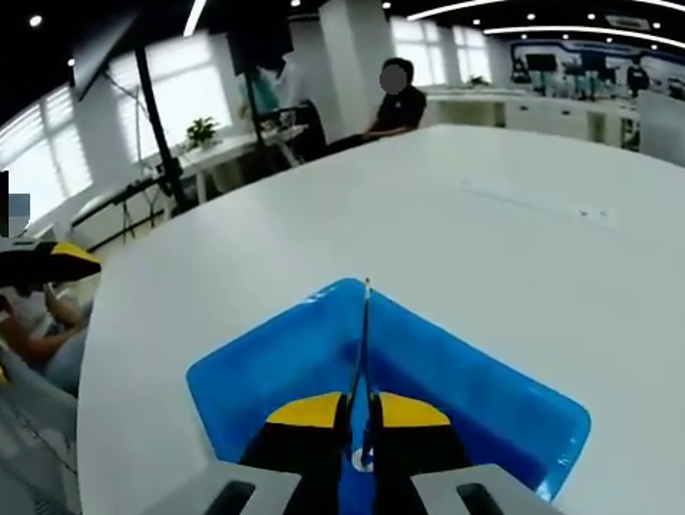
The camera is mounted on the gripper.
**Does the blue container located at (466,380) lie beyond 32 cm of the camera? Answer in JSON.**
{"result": false}

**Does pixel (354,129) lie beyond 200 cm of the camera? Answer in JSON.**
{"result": true}

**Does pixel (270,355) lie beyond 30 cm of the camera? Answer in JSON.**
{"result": false}

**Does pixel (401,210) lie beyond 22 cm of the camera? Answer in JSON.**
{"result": true}

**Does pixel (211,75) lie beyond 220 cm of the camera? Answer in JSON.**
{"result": true}

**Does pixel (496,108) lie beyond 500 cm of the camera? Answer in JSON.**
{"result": false}

